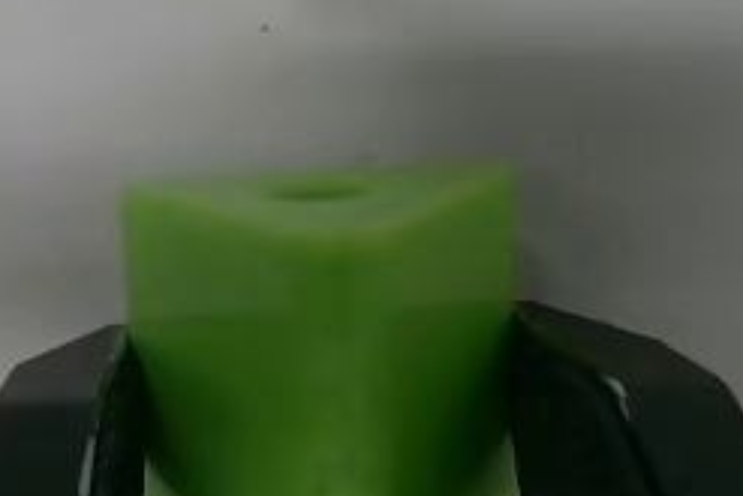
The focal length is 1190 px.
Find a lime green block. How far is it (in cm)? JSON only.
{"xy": [317, 371], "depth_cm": 7.7}
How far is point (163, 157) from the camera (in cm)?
10.5
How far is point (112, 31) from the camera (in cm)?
10.5
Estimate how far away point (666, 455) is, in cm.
7.0
